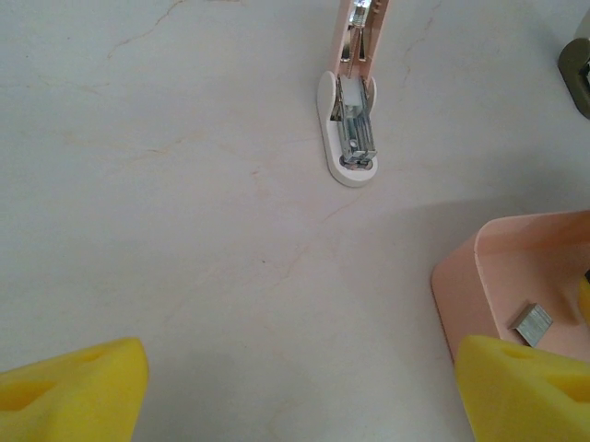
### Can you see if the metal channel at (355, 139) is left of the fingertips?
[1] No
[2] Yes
[1] No

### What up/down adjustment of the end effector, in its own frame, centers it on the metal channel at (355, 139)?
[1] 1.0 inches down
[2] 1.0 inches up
[2] 1.0 inches up

